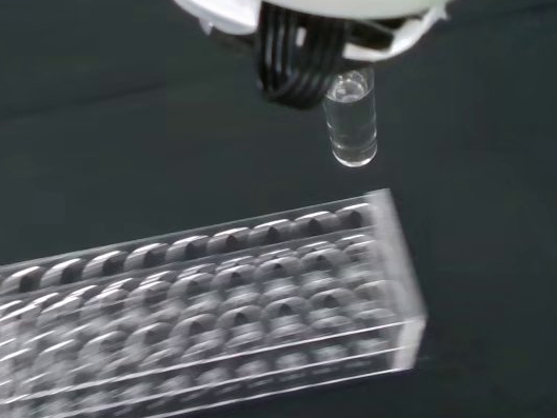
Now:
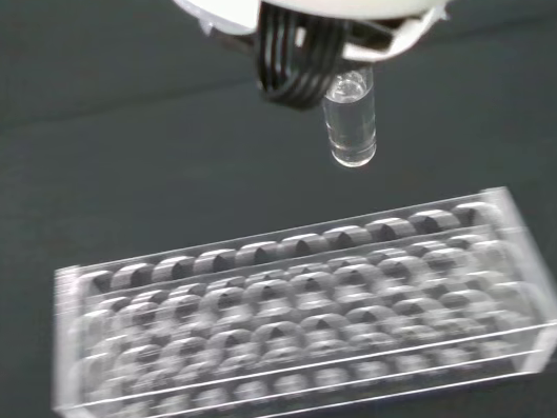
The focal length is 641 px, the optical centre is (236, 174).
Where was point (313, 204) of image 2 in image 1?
[211, 207]
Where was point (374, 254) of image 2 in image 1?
[266, 255]
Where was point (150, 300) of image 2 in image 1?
[40, 305]
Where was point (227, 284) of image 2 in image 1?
[118, 288]
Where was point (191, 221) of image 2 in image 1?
[90, 225]
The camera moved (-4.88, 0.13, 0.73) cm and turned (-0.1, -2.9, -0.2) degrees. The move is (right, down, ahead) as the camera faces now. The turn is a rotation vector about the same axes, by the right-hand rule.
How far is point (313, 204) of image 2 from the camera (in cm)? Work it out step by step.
In image 1: (211, 207)
Lens distortion: small
Without the rotation = (211, 207) rotated by (0.1, 2.9, 0.2) degrees = (243, 206)
Shift in x = 243 - 313 = -70 px
Pixels from centre = 243 - 236 = 7 px
Depth = (focal length × move right - pixels from centre × move ahead) / shift = (641 × (-4.88) - 7 × 0.73) / (-70) = (-3128.08 - 5.11) / (-70) = -3133.19 / (-70) = 44.8 cm
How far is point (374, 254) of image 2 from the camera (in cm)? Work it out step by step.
In image 1: (266, 255)
Lens distortion: small
Without the rotation = (266, 255) rotated by (0.1, 2.9, 0.2) degrees = (298, 254)
Shift in x = 298 - 374 = -76 px
Pixels from centre = 298 - 236 = 62 px
Depth = (focal length × move right - pixels from centre × move ahead) / shift = (641 × (-4.88) - 62 × 0.73) / (-76) = (-3128.08 - 45.26) / (-76) = -3173.34 / (-76) = 41.8 cm
